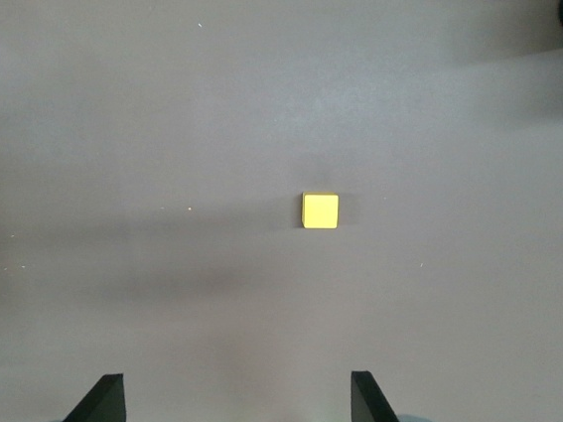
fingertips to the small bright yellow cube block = right by 97 mm, up by 65 mm, forward by 413 mm
